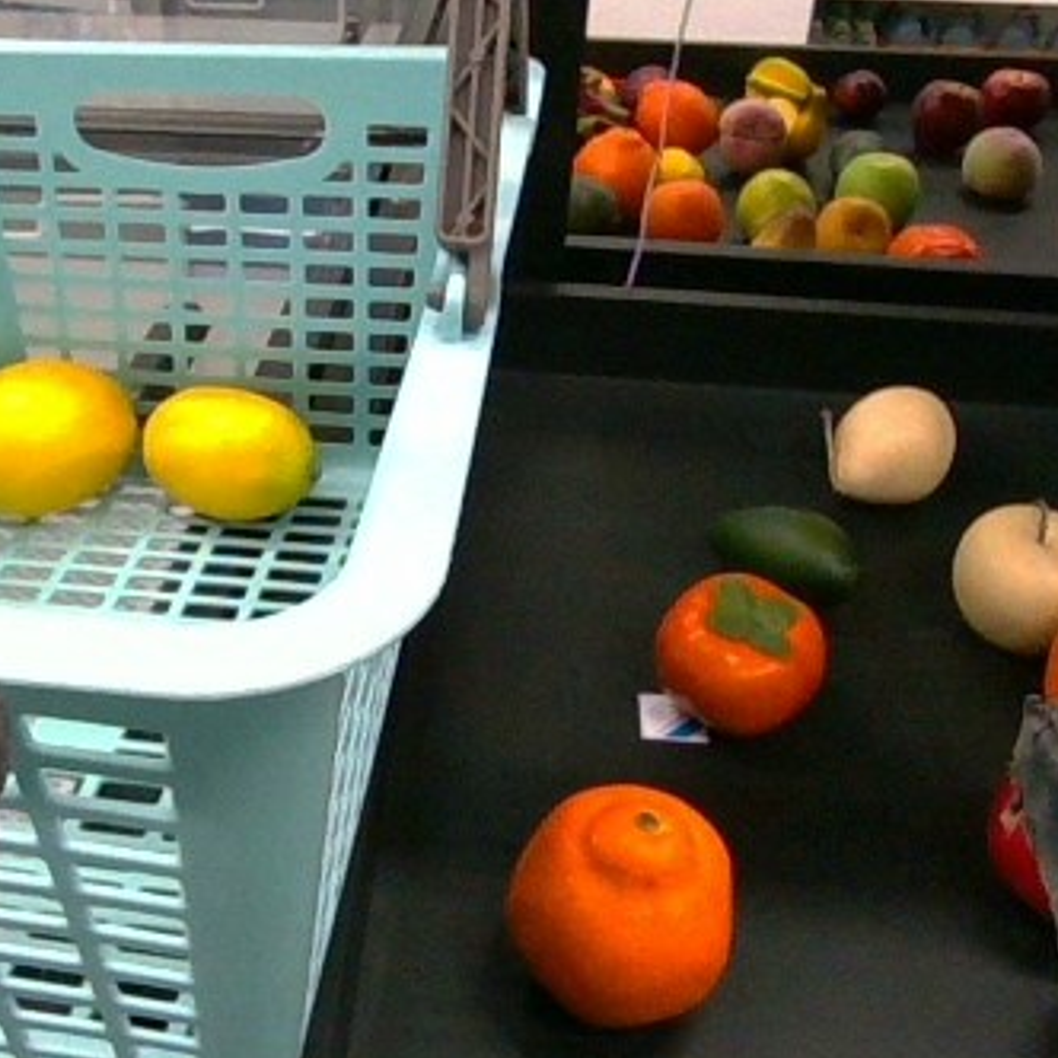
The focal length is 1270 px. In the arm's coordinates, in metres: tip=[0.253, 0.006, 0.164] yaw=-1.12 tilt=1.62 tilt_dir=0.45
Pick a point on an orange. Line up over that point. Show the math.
Orange: pixel (623, 900)
Going straight down, the gripper lands: below the picture
Error right in the picture ~ 0.088 m
Error up in the picture ~ 0.278 m
Picture right, in the arm's axes = (cos(yaw), sin(yaw)) = (cos(-1.12), sin(-1.12)) = (0.436, -0.900)
Picture up, in the arm's axes = (-sin(yaw), cos(yaw)) = (0.900, 0.436)
Move = error right * picture right + error up * picture up = 0.088 * (0.436, -0.900) + 0.278 * (0.900, 0.436) = (0.289, 0.042) m
Goal = tip + move = (0.253, 0.006) + (0.289, 0.042) = (0.542, 0.048) m
Length of the move = sqrt(0.289**2 + 0.042**2) = 0.292 m
Lined up to begin with (within 0.02 m)? 0.292 >= 0.02, so no
